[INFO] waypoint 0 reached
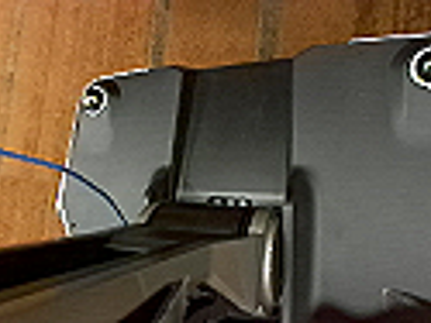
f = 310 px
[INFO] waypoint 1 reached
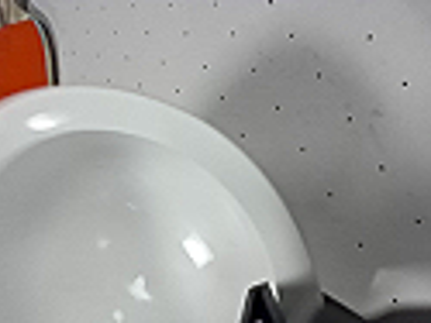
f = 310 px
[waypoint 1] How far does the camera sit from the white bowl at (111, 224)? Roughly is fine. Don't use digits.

six inches

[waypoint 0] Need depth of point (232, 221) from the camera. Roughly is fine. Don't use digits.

thirteen inches

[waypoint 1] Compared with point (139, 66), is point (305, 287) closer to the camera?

yes

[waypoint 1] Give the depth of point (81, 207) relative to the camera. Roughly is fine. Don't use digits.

six inches

